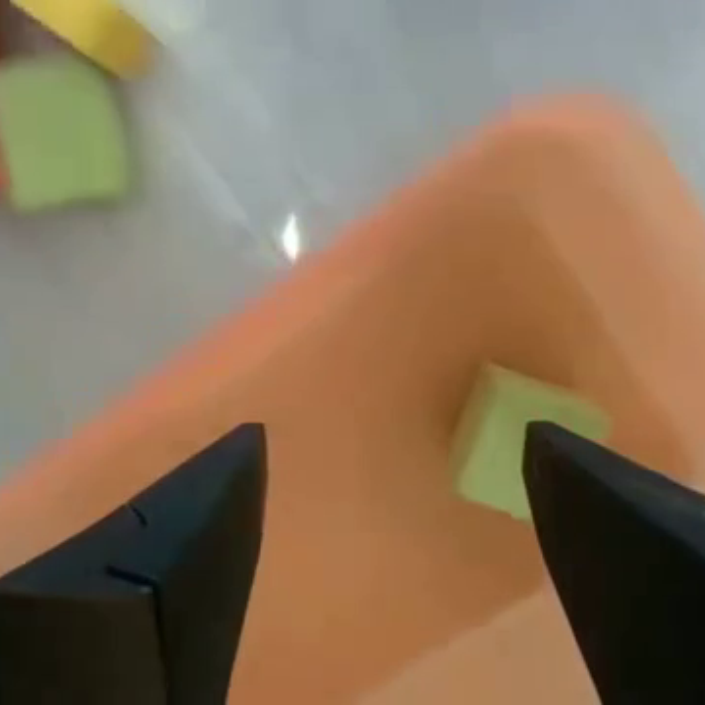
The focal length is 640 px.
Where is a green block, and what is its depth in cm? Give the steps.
Position in the image: (51, 106)
Endpoints: (39, 57), (77, 201)
Span in pixels = √((77 − 39)² + (201 − 57)²) = 149 px
True span ≈ 3.9 cm
Depth = focal length × true span ÷ span in pixels = 640 × 3.9 ÷ 149 = 16.8 cm
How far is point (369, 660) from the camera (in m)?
0.203
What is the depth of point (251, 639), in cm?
20.4
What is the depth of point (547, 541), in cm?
9.7
